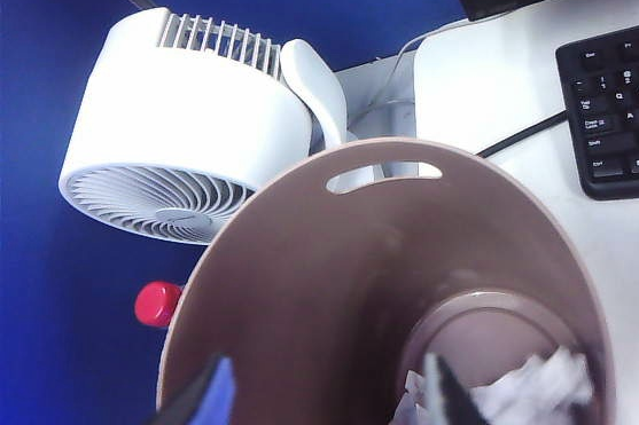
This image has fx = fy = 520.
[request] Is the gripper's horizontal pixel coordinate smaller or larger than the white desk fan's, when x is measured from the left edge of the camera image?
(1) larger (2) smaller
[reply] (1)
[request] For a narrow frame that holds only half the photo, left or right, which half should go in so the red cap at (158, 304) is included?
(1) right (2) left
[reply] (2)
[request] A stop to keep the white desk fan from being shoved away by the gripper should go on which side of the white desk fan, right or left, in the camera's view?
(1) left (2) right
[reply] (1)
[request] If the image is split into two equal columns numbered 0 and 1 from the left, which holds the red cap at (158, 304), column 0 or column 1?
(1) column 0 (2) column 1
[reply] (1)
